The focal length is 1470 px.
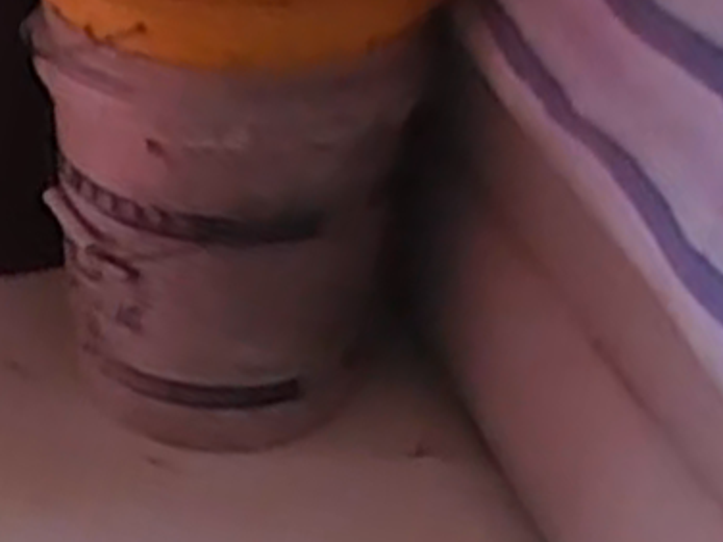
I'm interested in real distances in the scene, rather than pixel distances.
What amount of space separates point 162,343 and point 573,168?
37.3 cm

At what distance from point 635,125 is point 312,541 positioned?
0.442 meters

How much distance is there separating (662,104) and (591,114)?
0.215 feet

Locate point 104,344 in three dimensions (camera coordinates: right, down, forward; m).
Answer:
(-0.203, 0.059, 1.152)

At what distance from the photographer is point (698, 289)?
0.778 meters

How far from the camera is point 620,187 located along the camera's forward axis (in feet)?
2.748

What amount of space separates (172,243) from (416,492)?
277 mm

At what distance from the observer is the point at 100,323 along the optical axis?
1.157 m

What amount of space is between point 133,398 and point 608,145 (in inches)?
19.18

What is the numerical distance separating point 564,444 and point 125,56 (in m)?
0.421

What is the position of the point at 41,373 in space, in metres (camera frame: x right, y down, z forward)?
(-0.277, 0.089, 1.250)

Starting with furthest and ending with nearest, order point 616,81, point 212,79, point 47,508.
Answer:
point 47,508 → point 212,79 → point 616,81

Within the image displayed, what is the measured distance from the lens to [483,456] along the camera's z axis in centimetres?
117.8

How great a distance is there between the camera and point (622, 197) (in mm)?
840

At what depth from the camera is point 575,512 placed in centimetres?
109.1

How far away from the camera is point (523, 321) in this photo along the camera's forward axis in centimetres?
111.7

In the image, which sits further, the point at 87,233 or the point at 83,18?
the point at 87,233

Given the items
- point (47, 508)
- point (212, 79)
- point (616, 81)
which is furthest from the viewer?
point (47, 508)

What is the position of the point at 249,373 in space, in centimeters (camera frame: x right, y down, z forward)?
(-8.9, 8.1, 115.9)

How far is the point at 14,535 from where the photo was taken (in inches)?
42.31

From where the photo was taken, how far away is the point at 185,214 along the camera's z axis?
1.063 meters
